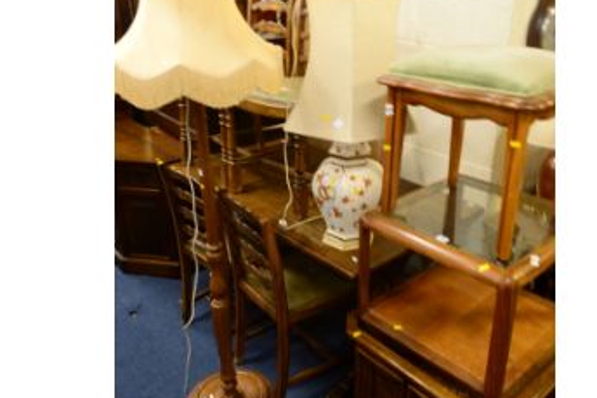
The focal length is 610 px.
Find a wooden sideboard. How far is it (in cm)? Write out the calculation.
Position in the image: (143, 199)
Edges: (127, 110), (148, 273)
Apparent size = √((148 − 127)² + (273 − 110)²) = 164 px
Real size ≈ 82.2 cm
Distance = focal length × real size / apparent size = 610 × 82.2 / 164 = 305.7 cm
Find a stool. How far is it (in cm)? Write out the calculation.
Position in the image: (469, 99)
Edges: (384, 148), (554, 75)
Apparent size = √((554 − 384)² + (148 − 75)²) = 185 px
Real size ≈ 45.2 cm
Distance = focal length × real size / apparent size = 610 × 45.2 / 185 = 149.0 cm
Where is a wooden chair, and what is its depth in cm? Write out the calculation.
Position in the image: (280, 291)
Edges: (226, 193), (320, 372)
Apparent size = √((320 − 226)² + (372 − 193)²) = 202 px
Real size ≈ 74.0 cm
Distance = focal length × real size / apparent size = 610 × 74.0 / 202 = 223.5 cm
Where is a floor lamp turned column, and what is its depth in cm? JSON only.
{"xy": [228, 384], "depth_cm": 218.6}
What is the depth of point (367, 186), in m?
1.977
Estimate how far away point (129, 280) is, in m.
3.111
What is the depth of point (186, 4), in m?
1.485
